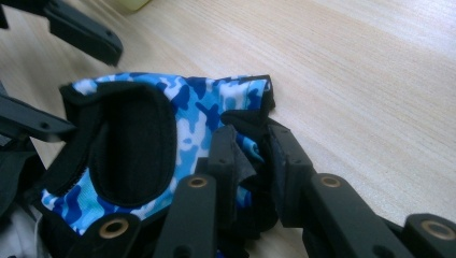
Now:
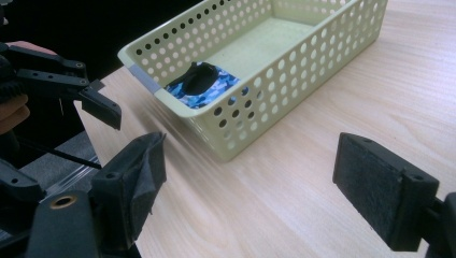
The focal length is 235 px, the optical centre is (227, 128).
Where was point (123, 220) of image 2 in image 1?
on the gripper
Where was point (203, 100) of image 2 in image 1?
out of view
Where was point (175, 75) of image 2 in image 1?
out of view
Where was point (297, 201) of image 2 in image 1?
[215, 41]
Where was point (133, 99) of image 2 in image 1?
out of view
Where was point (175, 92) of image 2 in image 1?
out of view
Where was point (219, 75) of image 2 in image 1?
out of view
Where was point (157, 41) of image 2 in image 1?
out of view
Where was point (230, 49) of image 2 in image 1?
out of view
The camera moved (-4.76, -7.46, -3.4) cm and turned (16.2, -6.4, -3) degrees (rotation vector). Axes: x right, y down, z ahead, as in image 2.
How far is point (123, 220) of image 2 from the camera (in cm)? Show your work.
Match in image 1: it moves with the camera, so can't triangulate
Depth ≈ 6.6 cm
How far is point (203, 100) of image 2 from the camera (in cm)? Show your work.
Match in image 1: out of view, so can't triangulate
Depth ≈ 27.5 cm
